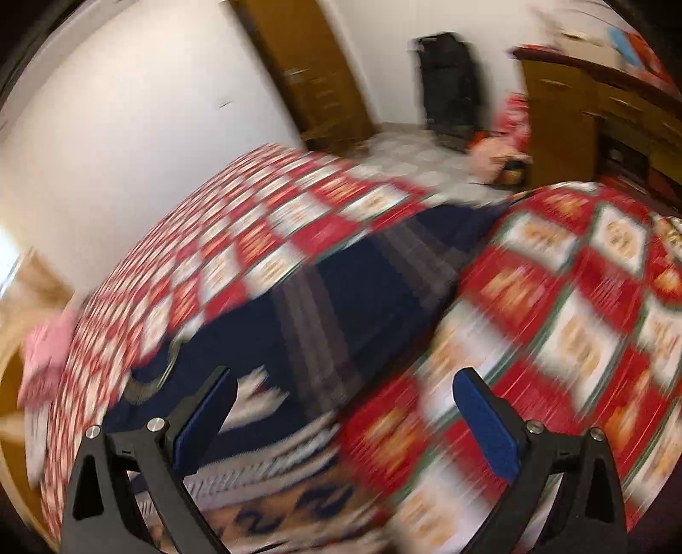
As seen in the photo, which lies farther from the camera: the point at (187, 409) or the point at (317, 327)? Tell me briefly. The point at (317, 327) is further.
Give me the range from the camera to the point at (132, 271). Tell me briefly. It's 82.7 centimeters away.
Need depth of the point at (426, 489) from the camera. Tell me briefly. That's 14.7 centimeters.
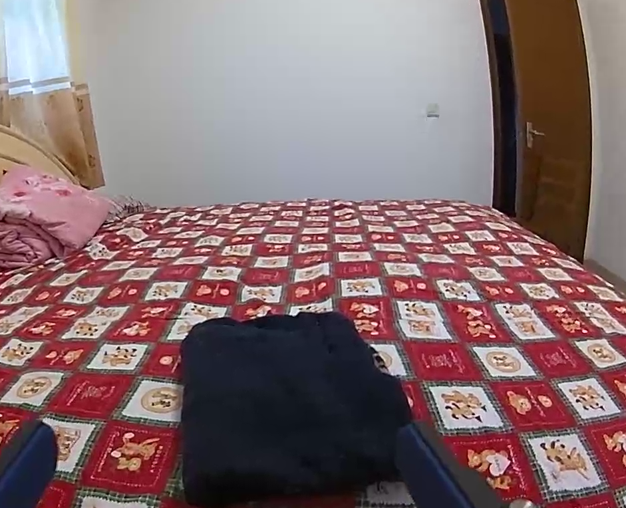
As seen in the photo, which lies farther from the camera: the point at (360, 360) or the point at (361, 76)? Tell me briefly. The point at (361, 76) is further.
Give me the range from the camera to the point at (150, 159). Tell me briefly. It's 232.3 centimeters away.
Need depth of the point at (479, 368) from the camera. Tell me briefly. That's 50.1 centimeters.
